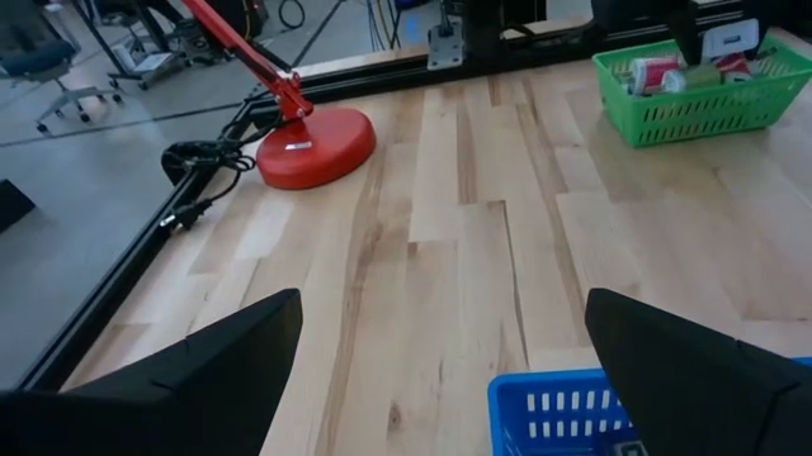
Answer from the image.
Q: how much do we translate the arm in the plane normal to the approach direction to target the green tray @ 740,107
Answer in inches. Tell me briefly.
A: Approximately 10.8 in to the right and 1.5 in up.
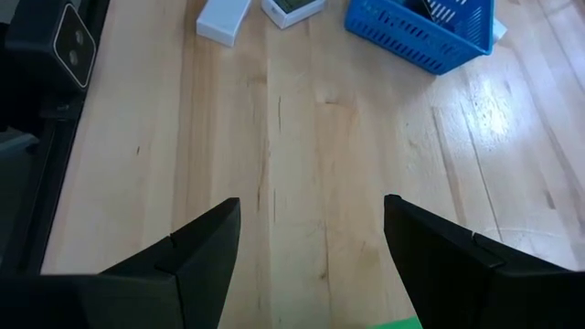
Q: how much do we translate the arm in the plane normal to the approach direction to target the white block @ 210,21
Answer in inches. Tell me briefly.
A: Approximately 3.2 in to the left and 3.1 in up.
